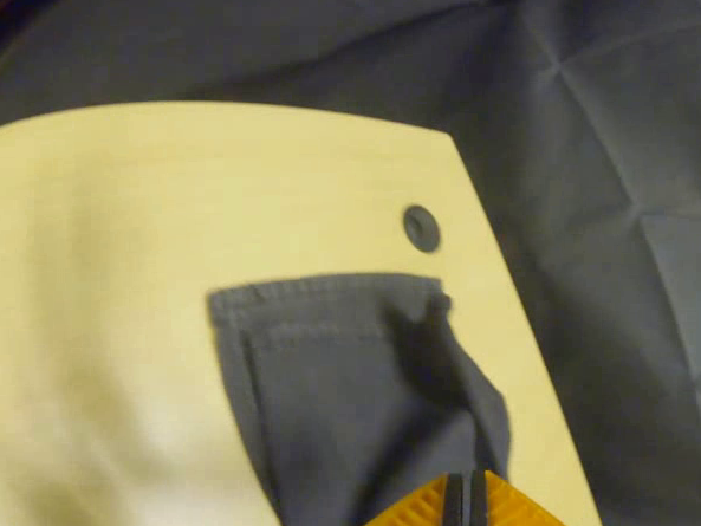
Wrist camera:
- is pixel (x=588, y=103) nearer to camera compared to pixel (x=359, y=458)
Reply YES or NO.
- NO
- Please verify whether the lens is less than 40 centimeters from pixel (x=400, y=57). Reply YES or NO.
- NO
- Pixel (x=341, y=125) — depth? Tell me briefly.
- Roughly 41 centimeters from the viewpoint.
